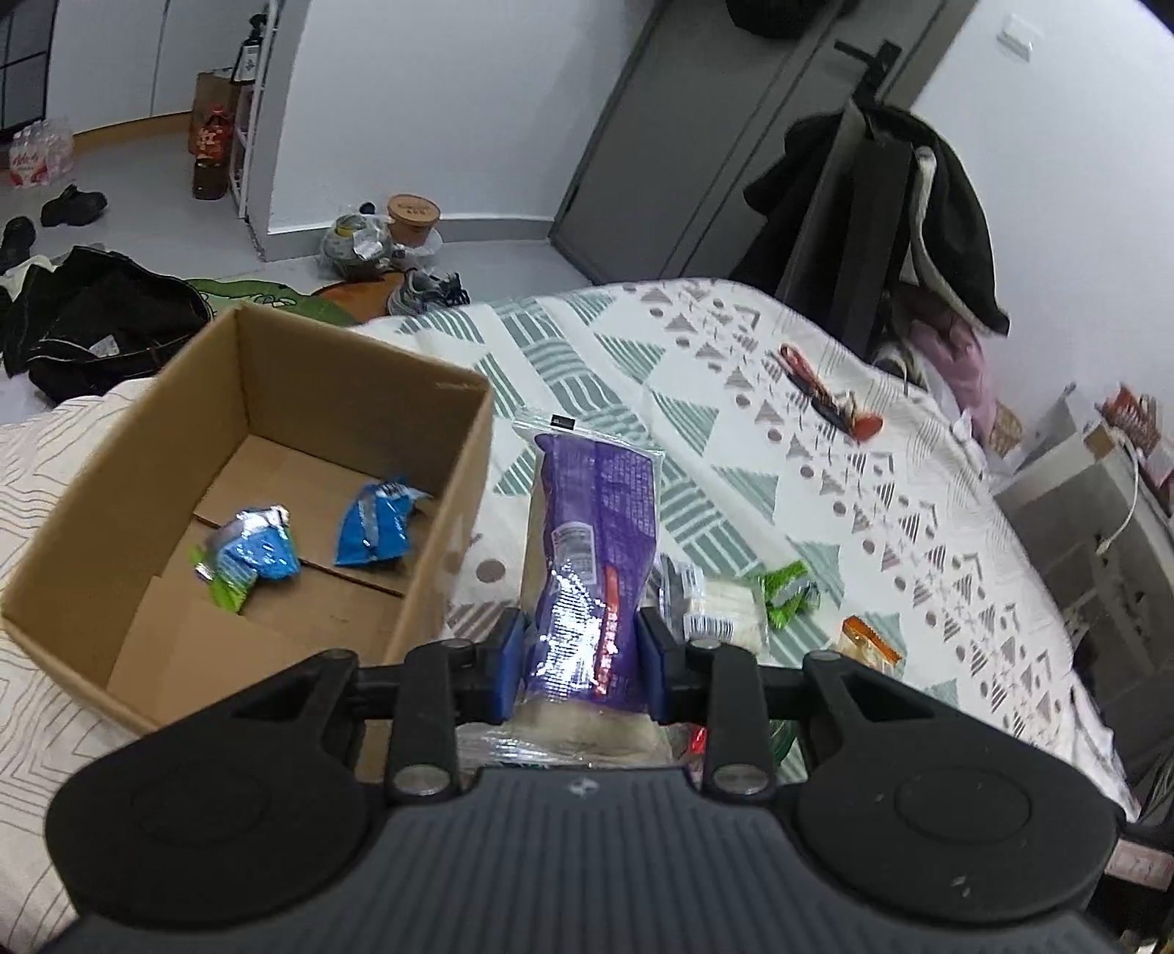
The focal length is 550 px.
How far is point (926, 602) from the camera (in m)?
0.420
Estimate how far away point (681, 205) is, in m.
1.278
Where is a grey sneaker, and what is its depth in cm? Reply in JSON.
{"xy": [422, 293], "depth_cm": 102.7}
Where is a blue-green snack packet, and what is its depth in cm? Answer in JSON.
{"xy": [373, 534], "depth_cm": 25.3}
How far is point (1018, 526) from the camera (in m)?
0.636
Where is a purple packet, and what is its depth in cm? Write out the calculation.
Location: (601, 488)
Edge pixels: (548, 570), (648, 574)
Size in pixels = √((648 − 548)² + (574 − 570)²) = 100 px
Physical size ≈ 2.8 cm
Distance from the camera = focal length × physical size ÷ size in pixels = 550 × 2.8 ÷ 100 = 15.4 cm
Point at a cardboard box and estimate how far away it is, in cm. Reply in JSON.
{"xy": [283, 409], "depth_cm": 27.2}
